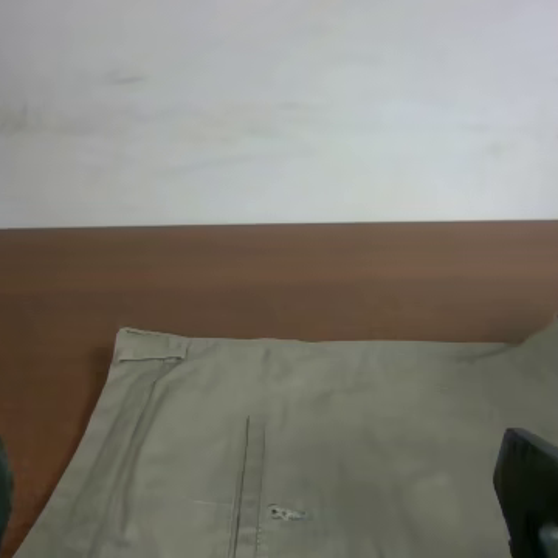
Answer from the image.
For the fingertips to be even with the shorts seen at (382,442), the arm must advance 7.3 in.
For the fingers to line up with the shorts seen at (382,442), the hand should shift 3.3 in right.
